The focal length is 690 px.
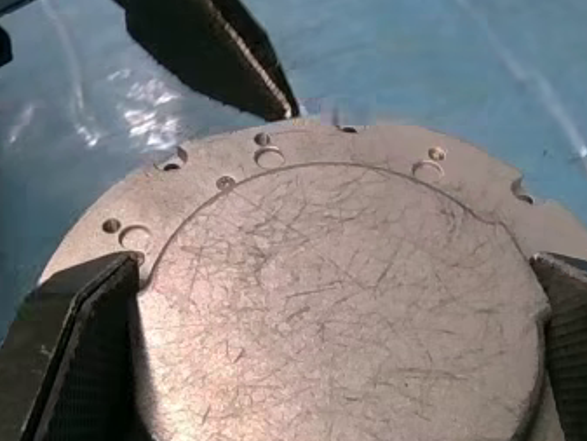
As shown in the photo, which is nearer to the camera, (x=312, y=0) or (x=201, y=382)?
(x=201, y=382)

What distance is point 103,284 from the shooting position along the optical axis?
0.287ft

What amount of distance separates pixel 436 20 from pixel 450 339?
0.189m

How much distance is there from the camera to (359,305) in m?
0.094

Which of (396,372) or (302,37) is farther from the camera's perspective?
(302,37)

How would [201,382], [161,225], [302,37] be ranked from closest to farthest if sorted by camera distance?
[201,382] → [161,225] → [302,37]

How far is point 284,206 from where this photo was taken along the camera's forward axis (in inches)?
4.14

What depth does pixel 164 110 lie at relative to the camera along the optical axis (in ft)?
0.788

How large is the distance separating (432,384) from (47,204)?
162mm

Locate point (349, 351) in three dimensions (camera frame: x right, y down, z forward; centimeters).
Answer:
(0.7, 1.7, 9.0)

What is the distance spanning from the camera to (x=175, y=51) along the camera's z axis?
6.18 inches

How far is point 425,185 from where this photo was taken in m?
0.109

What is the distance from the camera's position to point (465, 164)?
0.120 meters

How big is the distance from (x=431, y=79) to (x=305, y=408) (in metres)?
0.172

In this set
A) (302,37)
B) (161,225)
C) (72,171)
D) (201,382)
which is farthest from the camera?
(302,37)

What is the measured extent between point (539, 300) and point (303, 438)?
0.038m

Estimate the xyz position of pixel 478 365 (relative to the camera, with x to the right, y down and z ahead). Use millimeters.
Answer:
(23, 19, 90)

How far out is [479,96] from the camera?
0.226 m

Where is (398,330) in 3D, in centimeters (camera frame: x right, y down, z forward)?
(1.4, 1.5, 9.2)

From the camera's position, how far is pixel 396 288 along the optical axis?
0.096 metres

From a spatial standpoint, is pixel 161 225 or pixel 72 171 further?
pixel 72 171

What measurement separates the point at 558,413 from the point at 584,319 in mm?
13
